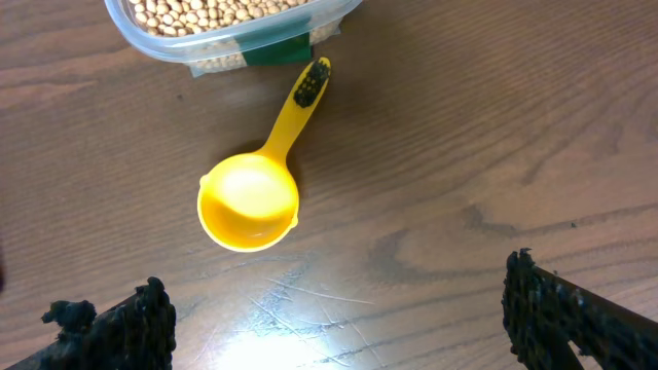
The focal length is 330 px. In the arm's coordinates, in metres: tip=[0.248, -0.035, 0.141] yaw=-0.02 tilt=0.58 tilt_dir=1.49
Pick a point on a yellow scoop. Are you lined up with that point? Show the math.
Yellow scoop: at (248, 205)
Spot straight below the gripper: (317, 261)
Error right in the image: about -0.048 m
Error up in the image: about 0.039 m
Image right, in the arm's axes = (cos(yaw), sin(yaw)) = (cos(-0.02), sin(-0.02)) = (1.000, -0.020)
Image up, in the arm's axes = (-sin(yaw), cos(yaw)) = (0.020, 1.000)
Move = error right * image right + error up * image up = -0.048 * (1.000, -0.020) + 0.039 * (0.020, 1.000) = (-0.047, 0.040) m
New position = tip + move = (0.248, -0.035) + (-0.047, 0.040) = (0.201, 0.005) m
Length of the move = sqrt((-0.047)^2 + 0.040^2) = 0.062 m
Lined up (within 0.02 m)? 0.062 >= 0.02, so no
